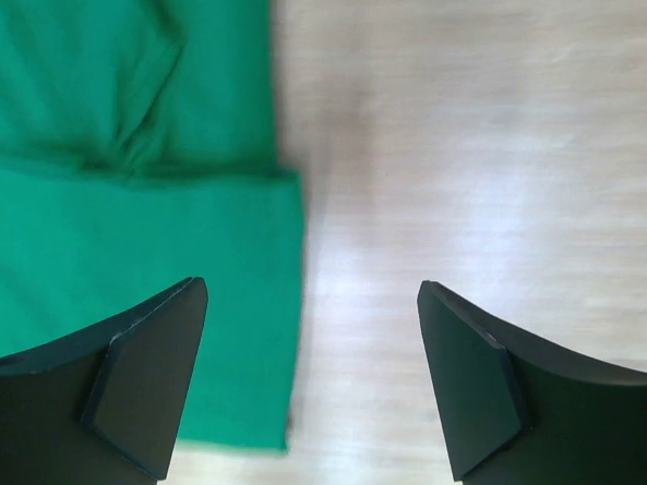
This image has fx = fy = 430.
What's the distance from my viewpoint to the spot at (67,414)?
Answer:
~0.068 metres
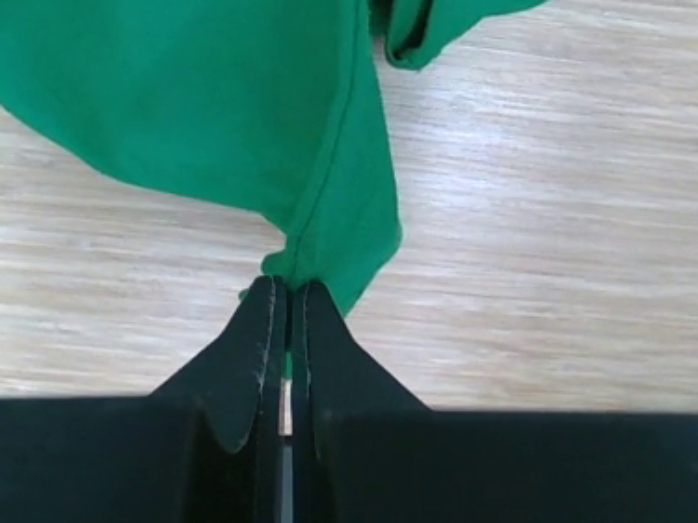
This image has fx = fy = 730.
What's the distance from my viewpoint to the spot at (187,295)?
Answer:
~0.263 metres
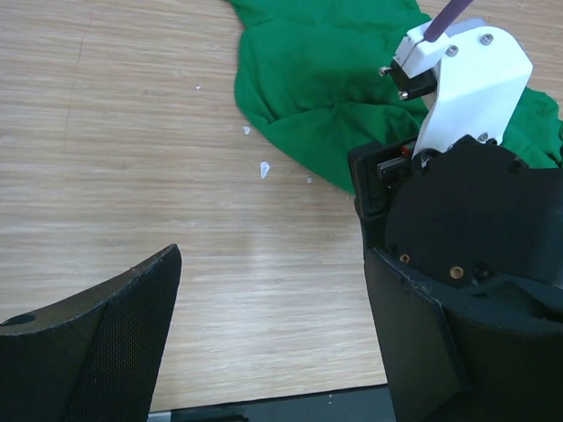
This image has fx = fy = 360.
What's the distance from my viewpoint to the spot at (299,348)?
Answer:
~0.352 metres
